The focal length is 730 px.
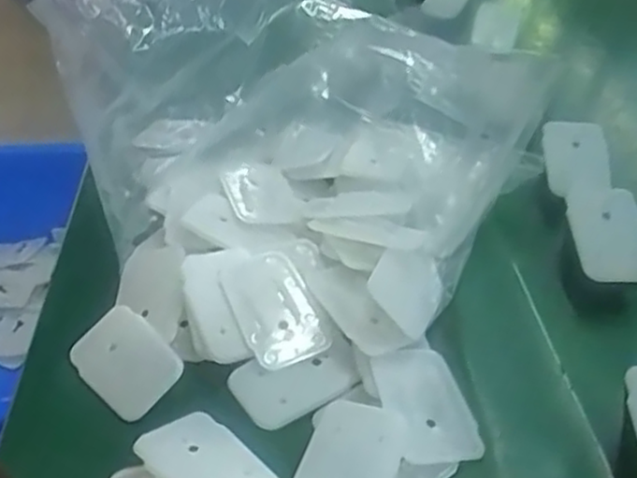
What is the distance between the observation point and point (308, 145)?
1.671ft

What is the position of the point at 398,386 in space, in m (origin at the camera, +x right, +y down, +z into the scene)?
(0.040, 0.075, 0.368)

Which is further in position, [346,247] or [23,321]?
[23,321]

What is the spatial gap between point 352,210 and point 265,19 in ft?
0.422

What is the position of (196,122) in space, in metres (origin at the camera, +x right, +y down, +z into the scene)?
(-0.071, -0.068, 0.423)

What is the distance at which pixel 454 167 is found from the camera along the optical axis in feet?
1.541

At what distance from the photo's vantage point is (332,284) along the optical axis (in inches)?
16.22

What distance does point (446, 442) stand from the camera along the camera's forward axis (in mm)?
348

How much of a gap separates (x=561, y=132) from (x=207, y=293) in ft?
0.916

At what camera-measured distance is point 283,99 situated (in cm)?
42.1

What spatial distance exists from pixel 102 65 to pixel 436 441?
27.9cm

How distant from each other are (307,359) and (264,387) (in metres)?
0.028

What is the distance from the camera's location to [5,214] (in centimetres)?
83.0

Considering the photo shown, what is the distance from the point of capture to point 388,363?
378 mm

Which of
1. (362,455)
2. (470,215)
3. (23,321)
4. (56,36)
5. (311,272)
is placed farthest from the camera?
(23,321)

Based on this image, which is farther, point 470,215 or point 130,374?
point 470,215

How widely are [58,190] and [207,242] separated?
438mm

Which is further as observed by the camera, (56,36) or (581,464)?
(56,36)

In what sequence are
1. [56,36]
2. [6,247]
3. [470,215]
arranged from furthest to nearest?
1. [6,247]
2. [470,215]
3. [56,36]

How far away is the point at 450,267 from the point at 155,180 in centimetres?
19.7

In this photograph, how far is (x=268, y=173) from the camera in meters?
0.494

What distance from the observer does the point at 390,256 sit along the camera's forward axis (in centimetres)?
41.4

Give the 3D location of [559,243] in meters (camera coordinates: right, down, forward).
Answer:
(0.155, 0.003, 0.469)
